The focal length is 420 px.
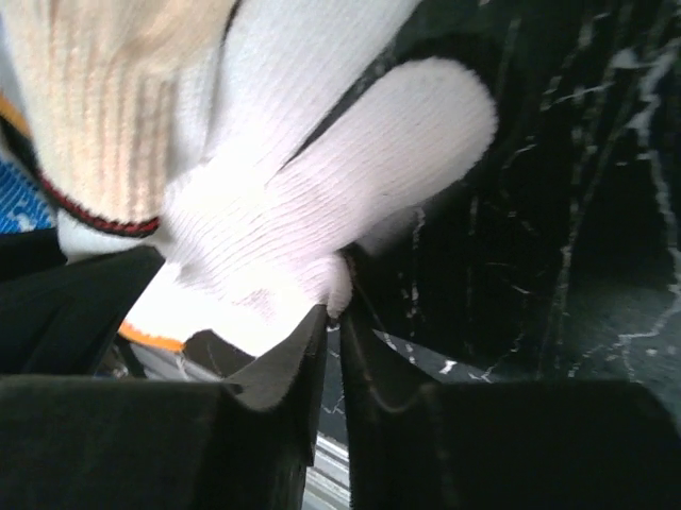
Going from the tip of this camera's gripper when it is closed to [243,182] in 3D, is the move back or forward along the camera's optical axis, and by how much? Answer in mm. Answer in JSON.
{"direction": "back", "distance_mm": 22}

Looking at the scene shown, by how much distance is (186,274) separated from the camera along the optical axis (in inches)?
6.73

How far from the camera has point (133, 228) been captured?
117 millimetres

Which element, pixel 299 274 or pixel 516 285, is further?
pixel 299 274

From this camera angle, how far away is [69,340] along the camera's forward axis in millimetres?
159

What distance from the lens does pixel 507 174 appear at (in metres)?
0.093

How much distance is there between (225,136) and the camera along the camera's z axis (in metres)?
0.119

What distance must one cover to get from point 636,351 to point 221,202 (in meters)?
0.123

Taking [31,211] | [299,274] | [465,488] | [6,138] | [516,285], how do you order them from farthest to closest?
[31,211]
[6,138]
[299,274]
[516,285]
[465,488]

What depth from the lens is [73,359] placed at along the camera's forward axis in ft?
0.537

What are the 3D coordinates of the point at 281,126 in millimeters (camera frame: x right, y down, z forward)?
(-16, -35, 109)

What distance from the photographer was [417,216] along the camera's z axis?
112mm

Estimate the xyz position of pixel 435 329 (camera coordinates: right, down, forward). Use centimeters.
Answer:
(3.0, 2.2, 13.2)

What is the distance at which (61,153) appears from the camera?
0.106m

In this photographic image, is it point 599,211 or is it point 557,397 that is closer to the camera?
point 557,397

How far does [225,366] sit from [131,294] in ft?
0.291

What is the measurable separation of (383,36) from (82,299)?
0.140 metres

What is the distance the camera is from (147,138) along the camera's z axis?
3.82 inches

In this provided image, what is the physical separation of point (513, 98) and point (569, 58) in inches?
0.46

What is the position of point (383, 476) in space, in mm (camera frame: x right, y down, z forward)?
(5, 26, 50)

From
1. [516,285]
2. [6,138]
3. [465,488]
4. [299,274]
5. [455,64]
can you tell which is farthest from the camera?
[6,138]

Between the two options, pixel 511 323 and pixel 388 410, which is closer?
pixel 388 410

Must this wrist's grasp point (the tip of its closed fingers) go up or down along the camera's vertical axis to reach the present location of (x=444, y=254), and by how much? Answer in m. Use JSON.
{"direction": "up", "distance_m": 0.021}

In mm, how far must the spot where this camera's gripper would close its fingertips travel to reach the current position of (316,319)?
26

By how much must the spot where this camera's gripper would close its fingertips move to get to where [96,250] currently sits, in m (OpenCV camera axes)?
(-0.087, -0.023, 0.001)

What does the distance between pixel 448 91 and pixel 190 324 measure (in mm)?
172

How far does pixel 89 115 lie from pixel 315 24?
0.054 meters
